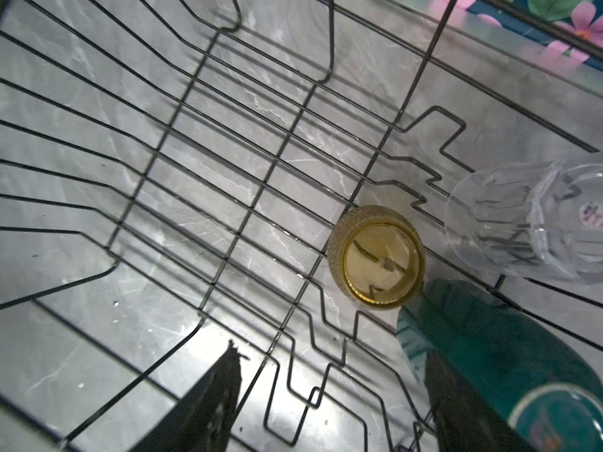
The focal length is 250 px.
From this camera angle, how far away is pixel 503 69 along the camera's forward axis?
0.738ft

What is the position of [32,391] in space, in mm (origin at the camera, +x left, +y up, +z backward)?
(275, -159, -304)

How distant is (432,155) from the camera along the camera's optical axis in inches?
9.15

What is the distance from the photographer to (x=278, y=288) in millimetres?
256

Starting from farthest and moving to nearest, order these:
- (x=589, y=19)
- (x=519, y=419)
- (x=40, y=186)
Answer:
(x=40, y=186) > (x=589, y=19) > (x=519, y=419)

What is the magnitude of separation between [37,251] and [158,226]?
0.135 metres

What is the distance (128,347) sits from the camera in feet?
0.940

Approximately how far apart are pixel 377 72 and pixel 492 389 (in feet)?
0.827

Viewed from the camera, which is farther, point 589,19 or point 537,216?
point 589,19

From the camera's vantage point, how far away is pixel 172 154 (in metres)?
0.269

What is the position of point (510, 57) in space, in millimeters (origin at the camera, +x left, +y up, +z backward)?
(-208, 158, -226)

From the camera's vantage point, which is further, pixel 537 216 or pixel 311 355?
pixel 311 355

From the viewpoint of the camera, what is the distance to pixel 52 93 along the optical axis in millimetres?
296

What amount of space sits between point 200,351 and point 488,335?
0.838ft

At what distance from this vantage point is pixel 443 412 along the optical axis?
0.076 m

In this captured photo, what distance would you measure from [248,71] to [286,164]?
10.8 cm

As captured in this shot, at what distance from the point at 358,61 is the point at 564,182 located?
200 mm

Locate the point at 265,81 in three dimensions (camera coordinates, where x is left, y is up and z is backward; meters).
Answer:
(0.034, 0.136, -0.256)

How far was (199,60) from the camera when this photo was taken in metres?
0.266

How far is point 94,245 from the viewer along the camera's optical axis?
0.290 meters

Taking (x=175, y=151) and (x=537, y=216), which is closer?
(x=537, y=216)

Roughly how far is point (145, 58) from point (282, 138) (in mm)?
165

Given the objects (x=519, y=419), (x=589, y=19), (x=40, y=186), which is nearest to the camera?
(x=519, y=419)
